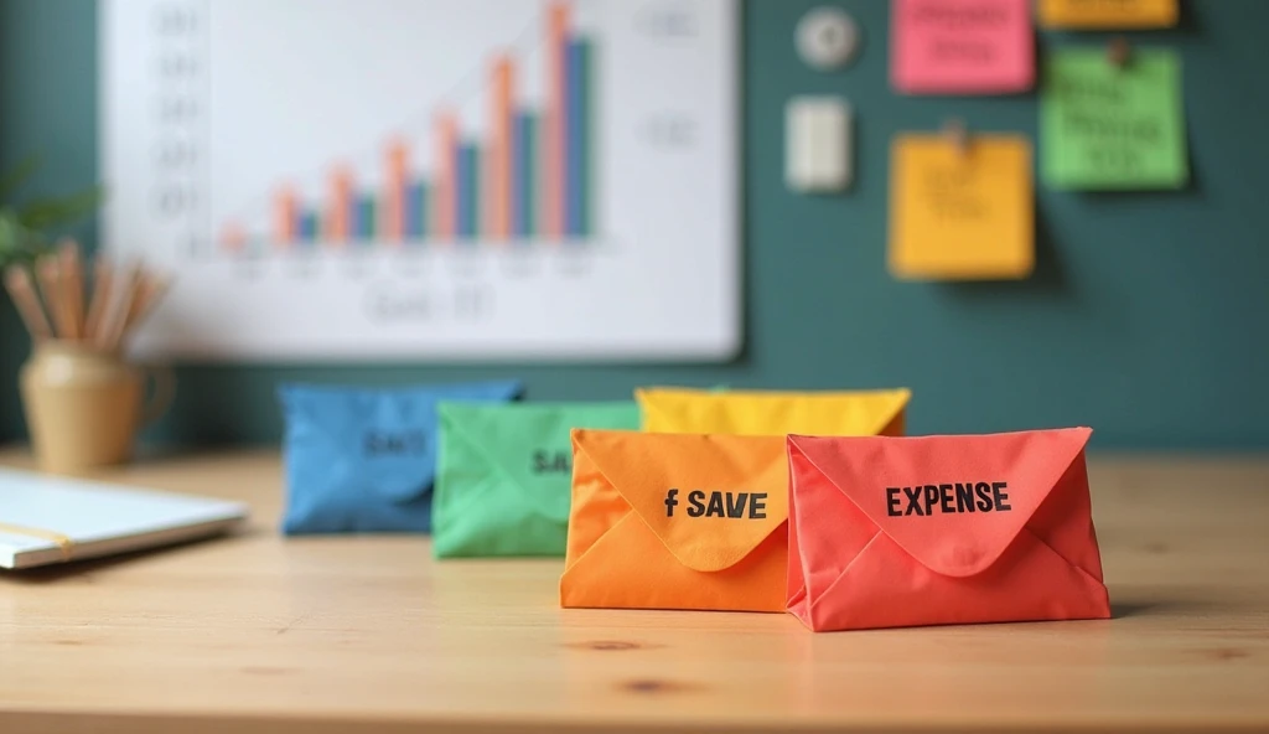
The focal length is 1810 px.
Input: Give me the range from the camera to the blue envelope at (x=367, y=455). Use centimeters. A rough figure will do.
Output: roughly 93cm
Input: Give me the range from the camera to the yellow envelope at (x=772, y=411). Use centimeters. A rough figure will do.
Output: roughly 85cm
Input: Give me the range from the camera to the red envelope at (x=942, y=530). Use centimeters. A rough figure will do.
Output: roughly 75cm
Input: Give me the range from the camera to the pencil cup at (x=88, y=404). Use centimeters. A rough figure will do.
Output: roughly 113cm
Input: Give me the range from the camera to point (x=326, y=6). Use centimeters. A rough figure will do.
Output: roughly 121cm
